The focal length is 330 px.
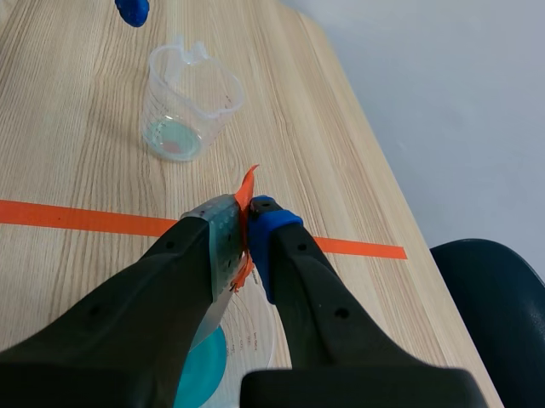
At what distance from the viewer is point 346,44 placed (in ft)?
2.806

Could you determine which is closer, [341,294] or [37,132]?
[341,294]

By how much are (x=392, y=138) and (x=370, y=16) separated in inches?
12.98

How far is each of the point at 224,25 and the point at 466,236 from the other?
3.155 ft

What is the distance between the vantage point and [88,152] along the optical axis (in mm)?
309

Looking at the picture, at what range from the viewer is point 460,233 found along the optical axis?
3.540 ft

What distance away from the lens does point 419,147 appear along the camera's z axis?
953 millimetres

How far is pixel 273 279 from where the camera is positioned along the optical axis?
0.348 ft

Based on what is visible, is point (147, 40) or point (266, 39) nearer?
point (147, 40)

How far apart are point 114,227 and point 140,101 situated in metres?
0.169

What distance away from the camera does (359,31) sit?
82.6 centimetres

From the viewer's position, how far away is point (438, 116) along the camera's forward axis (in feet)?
2.907

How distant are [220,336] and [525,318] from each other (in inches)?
16.53

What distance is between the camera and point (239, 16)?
2.092 feet

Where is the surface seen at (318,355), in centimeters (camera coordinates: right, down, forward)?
(0.8, 2.9, 6.3)

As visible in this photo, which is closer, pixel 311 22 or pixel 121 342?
pixel 121 342

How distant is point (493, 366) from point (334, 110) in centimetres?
46.4

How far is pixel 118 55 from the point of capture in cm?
40.5

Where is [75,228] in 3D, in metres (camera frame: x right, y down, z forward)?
(-0.161, 0.021, 0.264)

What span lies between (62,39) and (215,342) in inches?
14.69

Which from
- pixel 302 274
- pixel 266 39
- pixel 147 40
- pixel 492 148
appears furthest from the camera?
pixel 492 148

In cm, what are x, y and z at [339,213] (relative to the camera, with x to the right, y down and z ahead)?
(8.3, 1.6, 44.7)

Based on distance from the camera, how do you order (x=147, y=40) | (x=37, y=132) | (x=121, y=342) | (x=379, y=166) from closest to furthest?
(x=121, y=342), (x=37, y=132), (x=147, y=40), (x=379, y=166)
